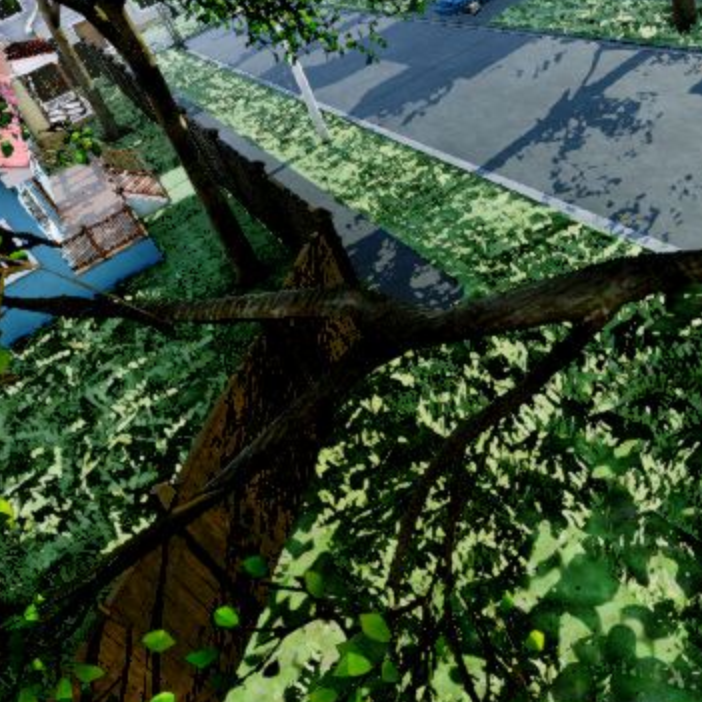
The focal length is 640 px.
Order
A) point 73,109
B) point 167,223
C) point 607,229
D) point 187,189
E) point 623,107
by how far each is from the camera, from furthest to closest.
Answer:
point 73,109, point 187,189, point 167,223, point 623,107, point 607,229

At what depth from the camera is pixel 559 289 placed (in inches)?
102

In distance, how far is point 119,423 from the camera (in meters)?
12.4

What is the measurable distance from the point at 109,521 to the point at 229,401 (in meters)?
4.45

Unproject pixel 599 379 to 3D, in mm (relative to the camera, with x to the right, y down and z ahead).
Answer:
(3701, 375, 9473)

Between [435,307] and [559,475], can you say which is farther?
[435,307]

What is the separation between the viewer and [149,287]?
16.2m

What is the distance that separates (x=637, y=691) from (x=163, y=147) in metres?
23.3

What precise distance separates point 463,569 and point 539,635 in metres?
5.02

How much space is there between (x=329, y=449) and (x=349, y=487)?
112 cm

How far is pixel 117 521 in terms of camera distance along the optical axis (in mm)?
10963

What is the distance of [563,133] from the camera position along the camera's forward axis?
15081mm

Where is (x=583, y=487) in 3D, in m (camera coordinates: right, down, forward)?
(2.98, 1.69, 8.30)

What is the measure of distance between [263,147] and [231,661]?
16.6m

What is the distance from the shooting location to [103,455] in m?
11.9

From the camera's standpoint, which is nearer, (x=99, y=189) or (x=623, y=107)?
(x=623, y=107)

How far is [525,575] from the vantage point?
25.4 ft

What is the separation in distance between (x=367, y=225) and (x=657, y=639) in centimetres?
1043

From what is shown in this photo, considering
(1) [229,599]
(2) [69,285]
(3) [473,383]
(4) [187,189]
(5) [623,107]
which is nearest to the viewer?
(1) [229,599]

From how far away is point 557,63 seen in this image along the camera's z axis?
18155 millimetres

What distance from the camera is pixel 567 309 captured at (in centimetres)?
260

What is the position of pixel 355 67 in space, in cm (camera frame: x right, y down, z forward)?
(16, -1135, 2430)

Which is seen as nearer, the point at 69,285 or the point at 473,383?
the point at 473,383
